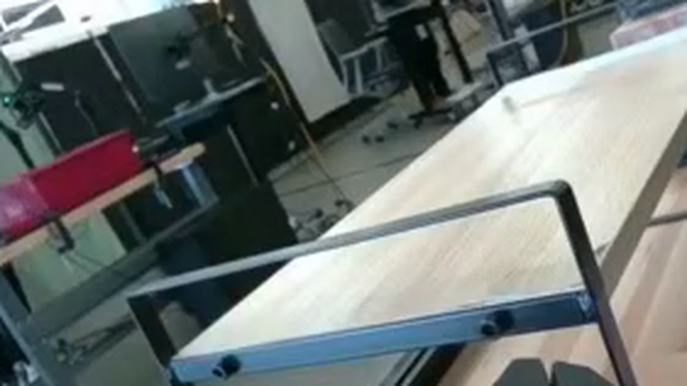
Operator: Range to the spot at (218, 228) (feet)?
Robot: 11.7
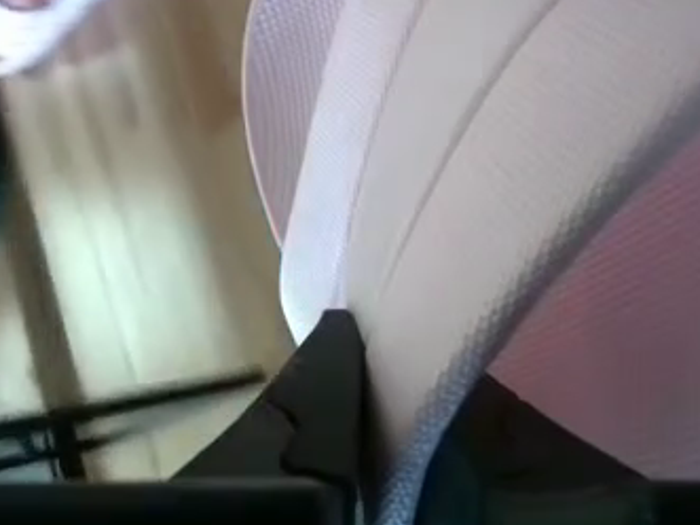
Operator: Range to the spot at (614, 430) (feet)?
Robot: 0.5
